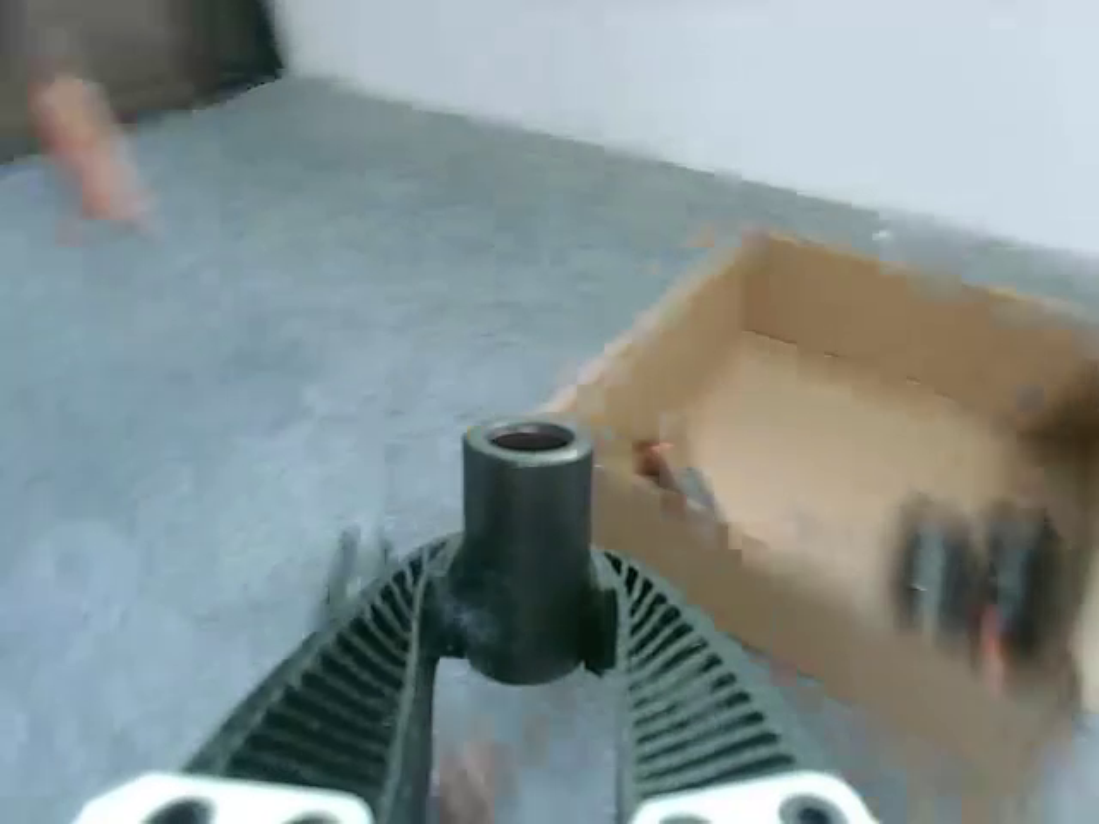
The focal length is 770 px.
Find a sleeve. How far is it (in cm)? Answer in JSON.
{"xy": [526, 514], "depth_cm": 10.3}
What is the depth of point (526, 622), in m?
0.107
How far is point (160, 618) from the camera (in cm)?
25.5
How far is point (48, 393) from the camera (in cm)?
35.5
